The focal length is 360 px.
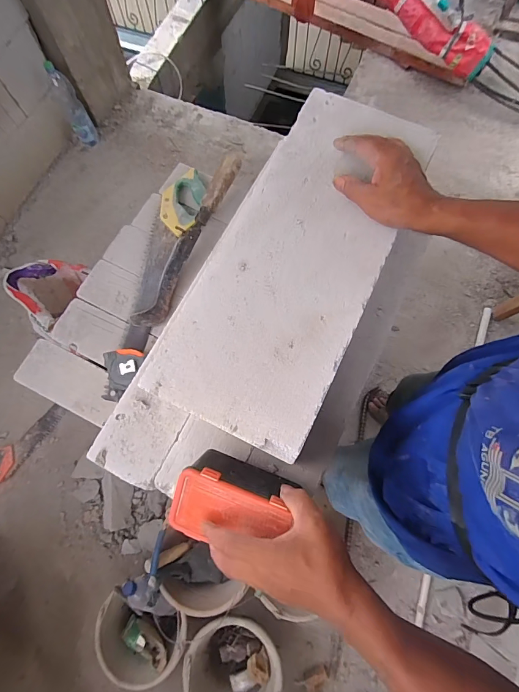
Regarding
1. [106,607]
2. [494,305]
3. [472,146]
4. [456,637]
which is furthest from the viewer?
[472,146]

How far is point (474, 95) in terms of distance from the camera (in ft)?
5.255

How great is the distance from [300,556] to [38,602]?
3.988 feet

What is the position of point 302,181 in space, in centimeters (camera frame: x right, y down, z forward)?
(5.7, -22.1, 48.0)

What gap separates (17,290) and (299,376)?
896 mm

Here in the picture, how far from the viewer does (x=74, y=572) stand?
113.3 centimetres

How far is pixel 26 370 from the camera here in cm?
71.1

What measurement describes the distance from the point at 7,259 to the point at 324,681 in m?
1.843

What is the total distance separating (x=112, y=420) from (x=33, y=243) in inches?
51.63

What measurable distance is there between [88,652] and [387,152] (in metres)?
1.512

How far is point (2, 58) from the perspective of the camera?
3.952 ft

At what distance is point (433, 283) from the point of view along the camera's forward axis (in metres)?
1.419

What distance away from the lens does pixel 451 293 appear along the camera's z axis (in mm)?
1409

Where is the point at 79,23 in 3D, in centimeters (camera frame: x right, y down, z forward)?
(-66.5, -119.4, 132.6)

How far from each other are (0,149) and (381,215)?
1.523 m

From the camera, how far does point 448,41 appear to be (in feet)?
4.829

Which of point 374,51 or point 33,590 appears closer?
point 33,590

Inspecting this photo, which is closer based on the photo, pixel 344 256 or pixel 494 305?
pixel 344 256

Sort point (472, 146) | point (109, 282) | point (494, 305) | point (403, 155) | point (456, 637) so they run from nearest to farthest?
point (403, 155), point (109, 282), point (456, 637), point (494, 305), point (472, 146)

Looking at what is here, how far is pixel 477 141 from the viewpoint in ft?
5.230

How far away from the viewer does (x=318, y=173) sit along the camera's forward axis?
1.591 ft

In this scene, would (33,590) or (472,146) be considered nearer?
(33,590)

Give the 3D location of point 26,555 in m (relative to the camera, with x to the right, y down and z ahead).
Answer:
(-0.731, 0.656, 1.123)
